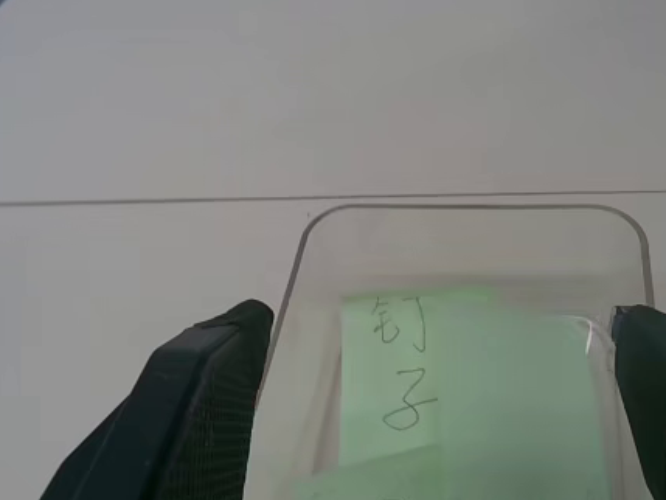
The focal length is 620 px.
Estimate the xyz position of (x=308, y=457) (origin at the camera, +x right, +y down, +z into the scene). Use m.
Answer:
(-0.008, 0.066, 0.192)

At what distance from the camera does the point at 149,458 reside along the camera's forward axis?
0.062 metres

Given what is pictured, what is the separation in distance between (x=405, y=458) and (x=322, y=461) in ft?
0.102

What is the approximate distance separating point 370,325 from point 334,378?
2.2 cm

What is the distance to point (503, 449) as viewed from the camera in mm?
164

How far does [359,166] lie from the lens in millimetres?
285

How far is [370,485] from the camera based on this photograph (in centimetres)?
16.8

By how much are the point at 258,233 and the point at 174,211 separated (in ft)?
0.160

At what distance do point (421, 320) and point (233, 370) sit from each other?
12.6cm

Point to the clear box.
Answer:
(469, 232)

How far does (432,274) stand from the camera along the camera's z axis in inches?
9.17

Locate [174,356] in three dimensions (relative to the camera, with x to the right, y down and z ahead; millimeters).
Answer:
(-20, 13, 77)

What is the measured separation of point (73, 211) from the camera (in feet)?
1.013

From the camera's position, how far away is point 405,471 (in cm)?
16.8

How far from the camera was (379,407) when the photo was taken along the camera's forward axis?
0.617 ft
